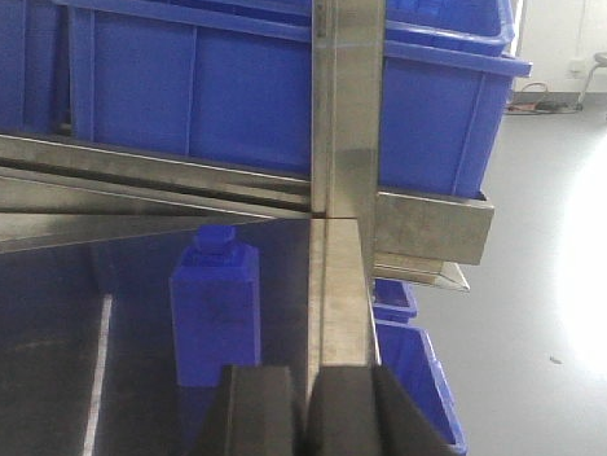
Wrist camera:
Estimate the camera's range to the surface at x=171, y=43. 0.638 m
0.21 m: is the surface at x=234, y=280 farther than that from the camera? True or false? true
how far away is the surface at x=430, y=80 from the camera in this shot 0.641 m
